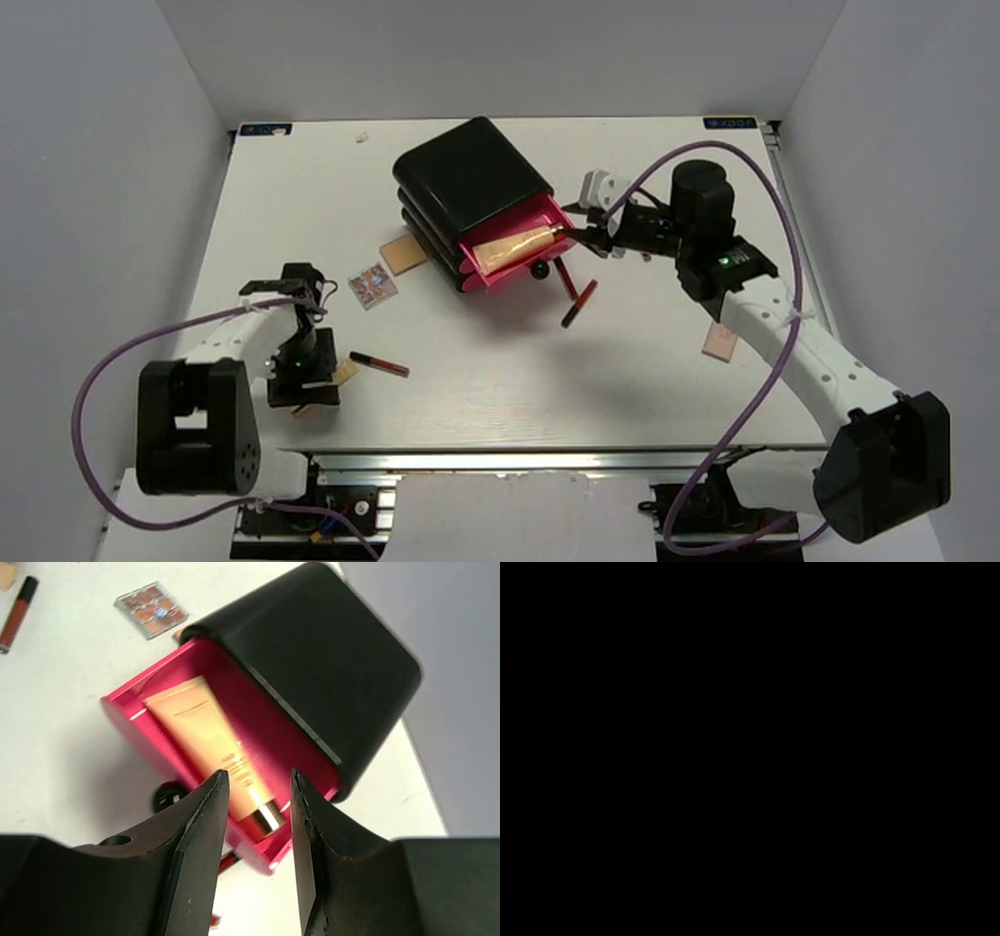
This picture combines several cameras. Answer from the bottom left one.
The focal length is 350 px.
What is the remaining forward travel for the fingers to reach the black box @ (335, 664)?

17.4 cm

Relative to my fingertips, how far to the side is the black box @ (335, 664)?

right 6.2 cm

